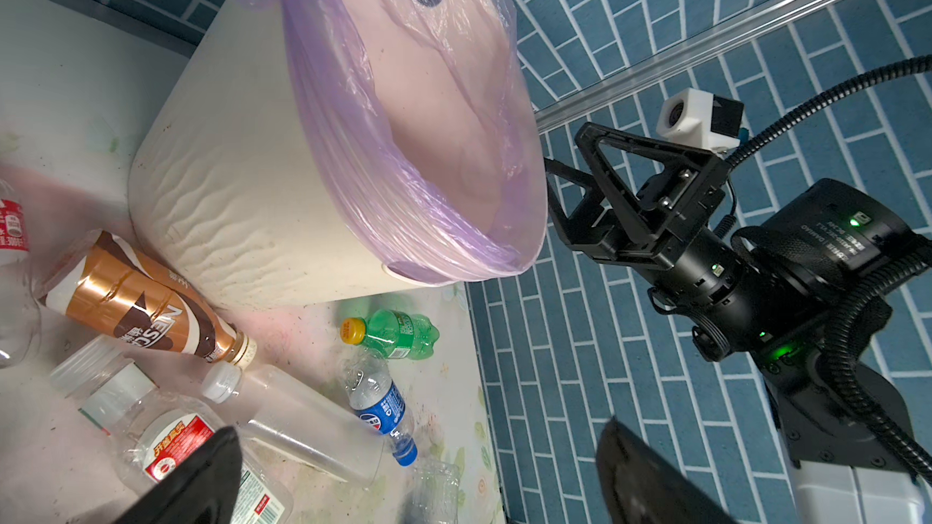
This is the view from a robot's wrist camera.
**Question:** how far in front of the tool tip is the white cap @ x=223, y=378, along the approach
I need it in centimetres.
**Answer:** 17.5 cm

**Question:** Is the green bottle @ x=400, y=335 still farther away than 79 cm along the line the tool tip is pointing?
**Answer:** Nope

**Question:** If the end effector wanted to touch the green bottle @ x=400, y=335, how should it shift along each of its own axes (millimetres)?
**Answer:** 18 mm left, 250 mm down, 316 mm forward

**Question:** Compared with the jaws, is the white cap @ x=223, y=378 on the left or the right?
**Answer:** Left

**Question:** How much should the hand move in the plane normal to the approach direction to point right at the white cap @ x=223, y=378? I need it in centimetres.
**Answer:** 16.9 cm left, 16.7 cm down

